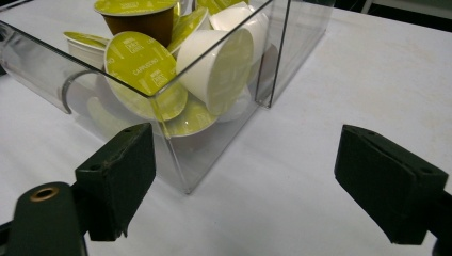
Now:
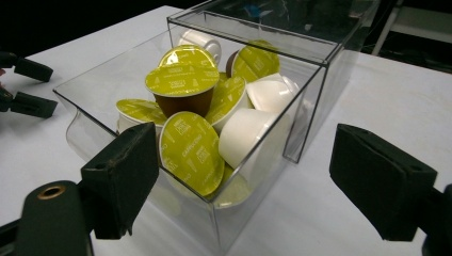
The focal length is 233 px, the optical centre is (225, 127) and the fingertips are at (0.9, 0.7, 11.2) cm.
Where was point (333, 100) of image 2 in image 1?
[307, 50]
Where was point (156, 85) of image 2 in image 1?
[105, 7]
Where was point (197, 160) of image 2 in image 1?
[152, 82]
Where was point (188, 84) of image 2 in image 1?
[141, 5]
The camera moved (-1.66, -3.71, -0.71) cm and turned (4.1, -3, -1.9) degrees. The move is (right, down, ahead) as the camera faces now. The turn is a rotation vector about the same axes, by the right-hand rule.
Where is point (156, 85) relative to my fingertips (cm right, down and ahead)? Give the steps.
Match in image 1: (105, 7)
Lens distortion: small
With the camera's turn undone = (105, 7) rotated by (-4.1, 3, 1.9) degrees = (127, 27)
Parallax in y = 27 − 85 = -58 px
Pixels from centre = 27 − 127 = -100 px
Depth = (focal length × move down − pixels from centre × move ahead) ÷ parallax = (233 × (-3.71) − (-100) × (-0.71)) ÷ (-58) = (-864.43 − 71) ÷ (-58) = -935.43 ÷ (-58) = 16.1 cm
Right of the camera = (x − centre x) × depth ÷ focal length = (156 − 225) × 16.1 ÷ 233 = -4.8 cm
Down from the camera = (y − centre y) × depth ÷ focal length = (85 − 127) × 16.1 ÷ 233 = -2.9 cm
Offset = (right, down, depth) − fingertips = (-4.8, -2.9, 16.1) − (0.9, 0.7, 11.2) = (-5.7, -3.6, 4.9) cm
Is that point where the fingertips would close? no
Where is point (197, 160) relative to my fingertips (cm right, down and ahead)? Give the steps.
Match in image 1: (152, 82)
Lens distortion: small
With the camera's turn undone = (152, 82) rotated by (-4.1, 3, 1.9) degrees = (167, 97)
Parallax in y = 97 − 160 = -63 px
Pixels from centre = 97 − 127 = -30 px
Depth = (focal length × move down − pixels from centre × move ahead) ÷ parallax = (233 × (-3.71) − (-30) × (-0.71)) ÷ (-63) = (-864.43 − 21.3) ÷ (-63) = -885.73 ÷ (-63) = 14.1 cm
Right of the camera = (x − centre x) × depth ÷ focal length = (197 − 225) × 14.1 ÷ 233 = -1.7 cm
Down from the camera = (y − centre y) × depth ÷ focal length = (160 − 127) × 14.1 ÷ 233 = 2.0 cm
Offset = (right, down, depth) − fingertips = (-1.7, 2.0, 14.1) − (0.9, 0.7, 11.2) = (-2.6, 1.3, 2.9) cm
Is that point where the fingertips would close? no
